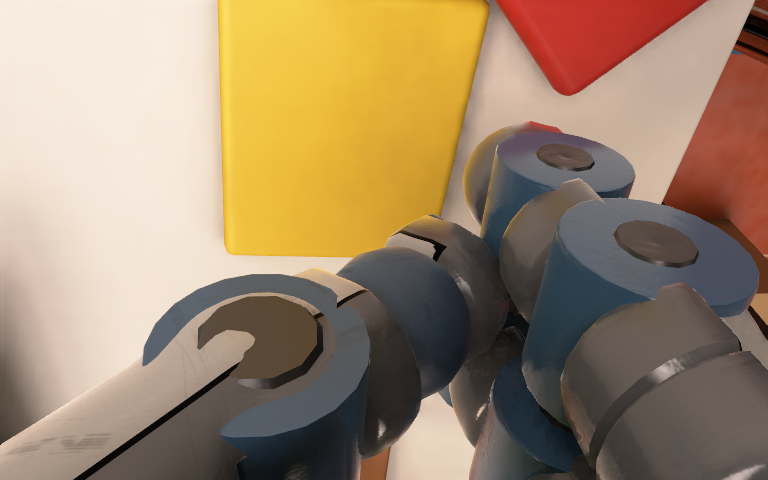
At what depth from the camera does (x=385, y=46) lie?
0.138 m

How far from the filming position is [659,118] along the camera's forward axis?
167mm

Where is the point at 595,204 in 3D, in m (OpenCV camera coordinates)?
(0.028, -0.005, 0.081)

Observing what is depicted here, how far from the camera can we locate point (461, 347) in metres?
0.088

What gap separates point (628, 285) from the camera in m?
0.066

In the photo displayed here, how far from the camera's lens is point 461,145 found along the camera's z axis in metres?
0.164

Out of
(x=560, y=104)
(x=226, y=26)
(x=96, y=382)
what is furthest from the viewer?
(x=96, y=382)

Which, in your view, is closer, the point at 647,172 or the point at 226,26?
the point at 226,26

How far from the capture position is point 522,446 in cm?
8.3

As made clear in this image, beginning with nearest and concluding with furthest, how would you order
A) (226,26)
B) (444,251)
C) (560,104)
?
(444,251)
(226,26)
(560,104)

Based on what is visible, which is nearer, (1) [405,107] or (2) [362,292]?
(2) [362,292]

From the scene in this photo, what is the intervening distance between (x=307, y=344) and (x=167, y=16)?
0.096 meters

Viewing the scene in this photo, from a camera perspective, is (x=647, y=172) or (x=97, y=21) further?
(x=647, y=172)

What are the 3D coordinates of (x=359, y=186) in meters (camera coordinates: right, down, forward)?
(-0.006, -0.014, 0.161)

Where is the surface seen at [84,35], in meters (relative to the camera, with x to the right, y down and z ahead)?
(-0.066, -0.045, 0.134)

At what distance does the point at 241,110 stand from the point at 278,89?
1.0cm

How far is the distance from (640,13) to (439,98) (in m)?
0.049

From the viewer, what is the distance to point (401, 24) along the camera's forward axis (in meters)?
0.135

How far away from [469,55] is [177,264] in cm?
10.0

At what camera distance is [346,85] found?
0.468 ft

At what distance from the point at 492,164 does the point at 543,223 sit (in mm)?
21

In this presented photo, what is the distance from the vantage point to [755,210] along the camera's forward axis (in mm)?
1248

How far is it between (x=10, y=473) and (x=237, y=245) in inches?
4.50
